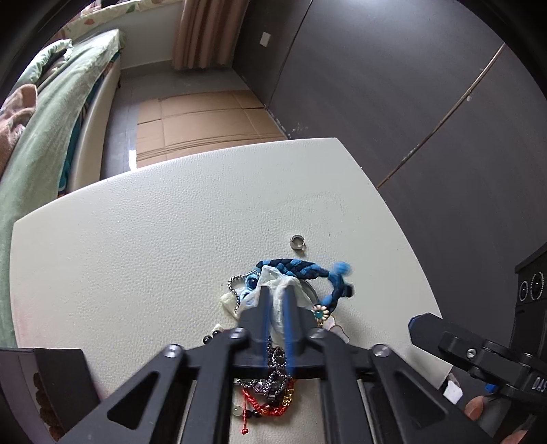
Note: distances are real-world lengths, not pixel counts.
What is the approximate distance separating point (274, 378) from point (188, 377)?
8.1 centimetres

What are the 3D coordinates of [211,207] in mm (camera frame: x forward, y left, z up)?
(171, 54, 25)

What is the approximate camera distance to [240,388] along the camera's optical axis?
11.6 cm

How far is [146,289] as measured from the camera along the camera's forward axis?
0.419 feet

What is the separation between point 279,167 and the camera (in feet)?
0.695

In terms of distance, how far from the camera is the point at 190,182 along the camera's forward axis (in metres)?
0.175

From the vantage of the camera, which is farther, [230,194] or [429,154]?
[429,154]

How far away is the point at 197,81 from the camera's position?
3.252 feet

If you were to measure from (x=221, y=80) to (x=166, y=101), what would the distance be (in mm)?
426

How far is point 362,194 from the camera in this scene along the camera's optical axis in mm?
230

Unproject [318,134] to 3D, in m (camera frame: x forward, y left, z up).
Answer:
(0.752, -0.171, 0.409)

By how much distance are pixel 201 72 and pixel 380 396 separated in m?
1.645

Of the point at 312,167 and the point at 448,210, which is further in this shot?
the point at 448,210

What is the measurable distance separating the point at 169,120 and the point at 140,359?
1026mm

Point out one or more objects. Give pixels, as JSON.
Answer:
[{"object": "clear plastic bag", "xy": [277, 278]}]

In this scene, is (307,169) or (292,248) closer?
(292,248)

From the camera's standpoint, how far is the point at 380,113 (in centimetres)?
49.2

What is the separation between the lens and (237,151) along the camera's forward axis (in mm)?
206
